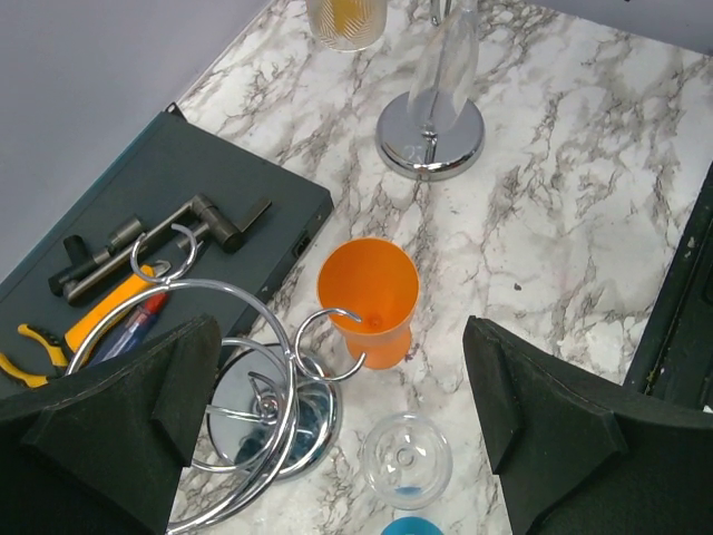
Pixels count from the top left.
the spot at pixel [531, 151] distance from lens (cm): 58.0
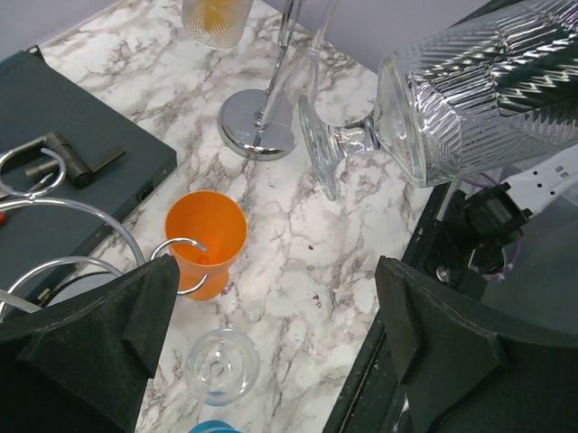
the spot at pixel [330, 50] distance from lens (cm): 78.1
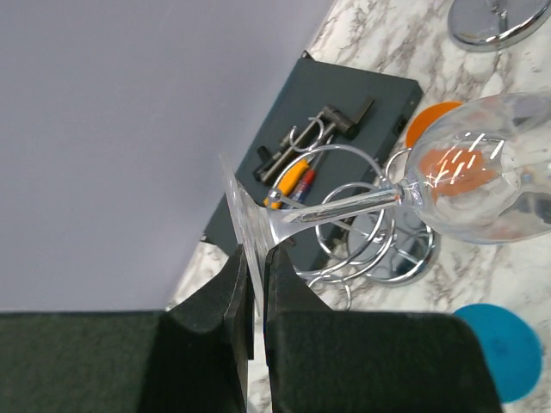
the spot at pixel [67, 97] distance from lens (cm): 53.9
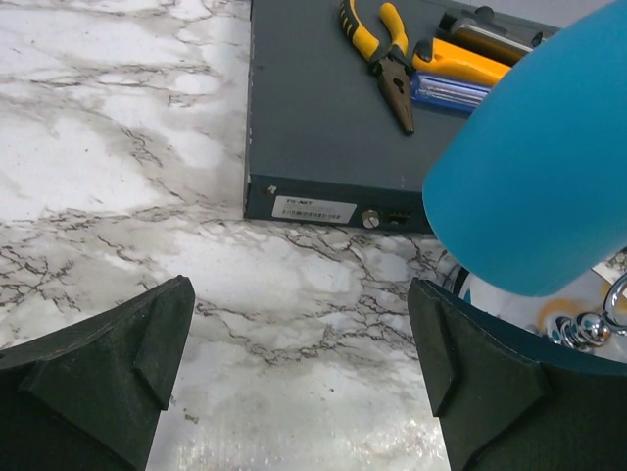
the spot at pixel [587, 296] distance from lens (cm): 24.9
